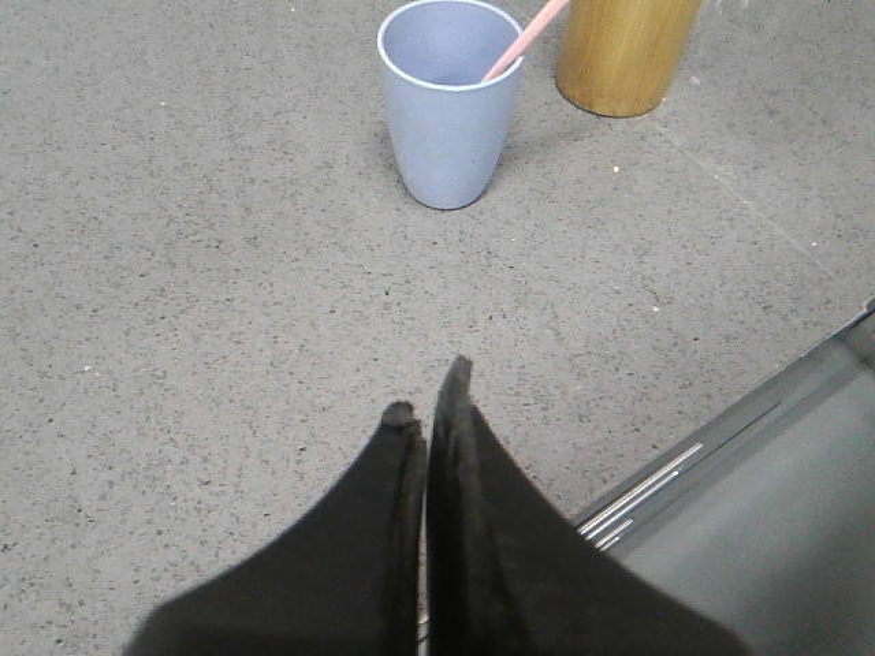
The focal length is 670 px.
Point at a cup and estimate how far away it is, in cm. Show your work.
Position in the image: (439, 47)
Edge pixels: (386, 104), (513, 104)
Span in pixels = 513 - 386 = 127 px
Actual span ≈ 6.9 cm
Distance from the camera = focal length * actual span / span in pixels = 670 * 6.9 / 127 = 36.4 cm
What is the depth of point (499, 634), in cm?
6.4
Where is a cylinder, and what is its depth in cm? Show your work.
Position in the image: (621, 44)
Edge pixels: (559, 58), (678, 58)
Span in pixels = 678 - 559 = 119 px
Actual span ≈ 7.9 cm
Distance from the camera = focal length * actual span / span in pixels = 670 * 7.9 / 119 = 44.5 cm
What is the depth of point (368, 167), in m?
0.45
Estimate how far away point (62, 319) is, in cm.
37.8
